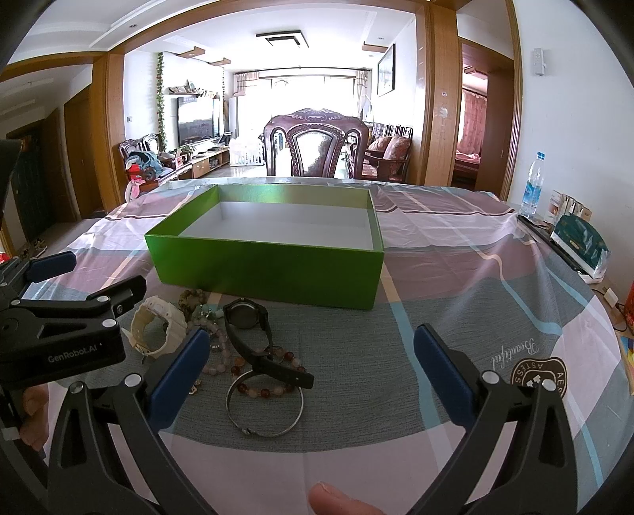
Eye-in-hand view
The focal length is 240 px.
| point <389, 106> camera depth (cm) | 328 |
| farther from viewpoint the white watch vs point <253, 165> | point <253, 165> |
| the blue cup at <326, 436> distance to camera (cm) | not in this picture |
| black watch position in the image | <253, 329> |
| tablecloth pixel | <475, 277> |
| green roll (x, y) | no green roll visible |
